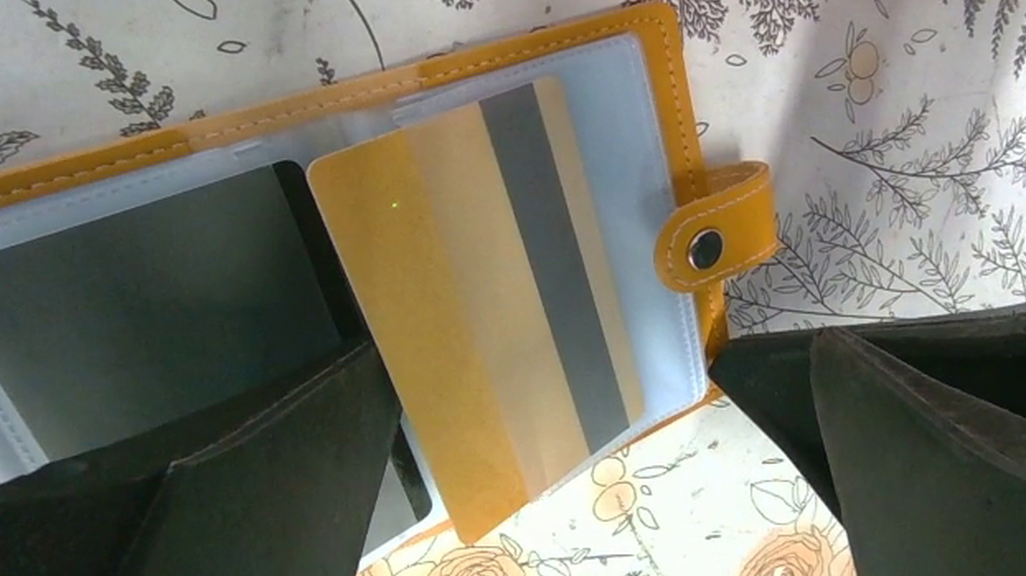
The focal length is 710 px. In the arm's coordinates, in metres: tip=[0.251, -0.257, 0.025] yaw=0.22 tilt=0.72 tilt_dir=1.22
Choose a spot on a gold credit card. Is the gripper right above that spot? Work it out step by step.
Gold credit card: pixel (459, 215)
Spot straight below the gripper: (592, 325)
Gap right in the picture ≈ -0.029 m
Gap up in the picture ≈ 0.029 m
Picture right, in the arm's axes = (cos(yaw), sin(yaw)) = (cos(0.22), sin(0.22)) = (0.976, 0.218)
Picture up, in the arm's axes = (-sin(yaw), cos(yaw)) = (-0.218, 0.976)
Move = gap right · picture right + gap up · picture up = -0.029 · (0.976, 0.218) + 0.029 · (-0.218, 0.976) = (-0.035, 0.022) m
New position = tip + move = (0.251, -0.257) + (-0.035, 0.022) = (0.216, -0.235) m
Length of the move = √((-0.035)² + 0.022²) = 0.041 m
Lined up (within 0.02 m)? 0.041 ≥ 0.02, so no
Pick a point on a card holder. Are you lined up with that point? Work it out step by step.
Card holder: pixel (157, 269)
Spot straight below the gripper: (592, 325)
Gap right in the picture ≈ -0.080 m
Gap up in the picture ≈ 0.024 m
Picture right, in the arm's axes = (cos(yaw), sin(yaw)) = (cos(0.22), sin(0.22)) = (0.976, 0.218)
Picture up, in the arm's axes = (-sin(yaw), cos(yaw)) = (-0.218, 0.976)
Move = gap right · picture right + gap up · picture up = -0.080 · (0.976, 0.218) + 0.024 · (-0.218, 0.976) = (-0.083, 0.006) m
New position = tip + move = (0.251, -0.257) + (-0.083, 0.006) = (0.168, -0.251) m
Length of the move = √((-0.083)² + 0.006²) = 0.083 m
Lined up (within 0.02 m)? 0.083 ≥ 0.02, so no
